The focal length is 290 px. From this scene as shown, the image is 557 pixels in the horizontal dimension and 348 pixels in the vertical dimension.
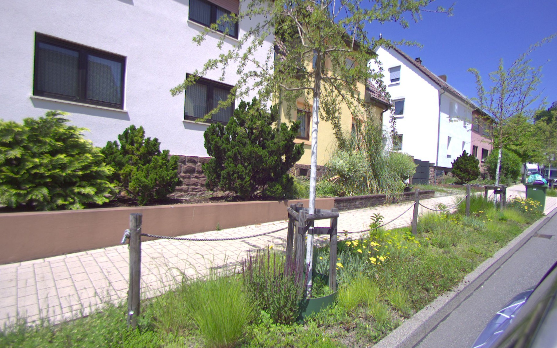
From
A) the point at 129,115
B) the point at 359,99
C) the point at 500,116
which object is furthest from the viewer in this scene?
the point at 500,116

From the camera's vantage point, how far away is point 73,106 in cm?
652

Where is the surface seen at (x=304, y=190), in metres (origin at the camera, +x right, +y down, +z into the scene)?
(0.90, 0.56, 8.70)

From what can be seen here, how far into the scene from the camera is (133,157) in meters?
5.70

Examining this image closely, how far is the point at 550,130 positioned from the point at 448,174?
20.4 ft

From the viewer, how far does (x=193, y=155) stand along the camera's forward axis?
8455 millimetres

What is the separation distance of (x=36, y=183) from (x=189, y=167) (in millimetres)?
4045

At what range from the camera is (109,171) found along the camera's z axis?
521 cm

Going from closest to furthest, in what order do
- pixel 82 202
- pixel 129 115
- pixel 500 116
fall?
pixel 82 202 → pixel 129 115 → pixel 500 116

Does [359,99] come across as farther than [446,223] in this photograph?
No

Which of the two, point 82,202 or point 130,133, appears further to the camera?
point 130,133

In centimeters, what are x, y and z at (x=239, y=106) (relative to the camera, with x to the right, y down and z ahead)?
(-87, -153, 717)

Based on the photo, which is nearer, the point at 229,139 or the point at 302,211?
the point at 229,139

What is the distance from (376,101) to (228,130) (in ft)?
14.2

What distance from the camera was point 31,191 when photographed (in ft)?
13.8

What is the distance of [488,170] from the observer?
26.2m

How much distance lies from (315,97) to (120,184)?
4.30m

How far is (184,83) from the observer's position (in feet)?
9.50

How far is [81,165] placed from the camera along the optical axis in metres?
4.84

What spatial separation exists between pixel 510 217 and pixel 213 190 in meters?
8.07

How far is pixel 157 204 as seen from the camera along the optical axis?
19.0 ft

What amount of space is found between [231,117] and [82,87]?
11.4 ft

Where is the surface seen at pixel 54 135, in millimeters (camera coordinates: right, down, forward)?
(-3567, -546, 4655)
